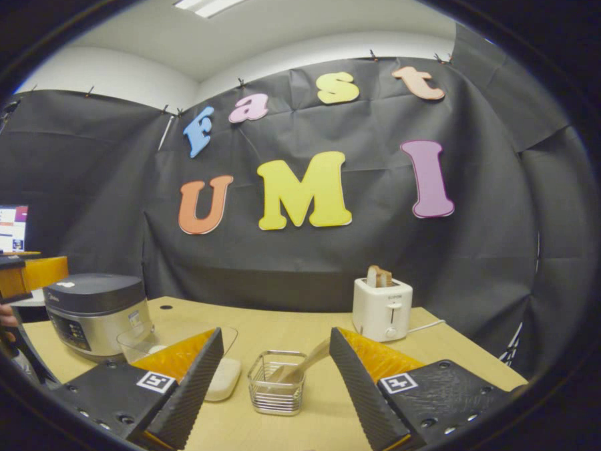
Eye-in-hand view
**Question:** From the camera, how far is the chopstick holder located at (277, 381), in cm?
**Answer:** That's 22.7 cm.

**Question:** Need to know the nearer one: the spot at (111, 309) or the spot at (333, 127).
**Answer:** That would be the spot at (111, 309).

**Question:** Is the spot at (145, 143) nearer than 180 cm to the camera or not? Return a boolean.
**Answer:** true

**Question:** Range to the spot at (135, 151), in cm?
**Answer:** 105.5 cm.

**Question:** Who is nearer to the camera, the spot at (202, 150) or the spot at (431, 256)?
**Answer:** The spot at (431, 256), it seems.

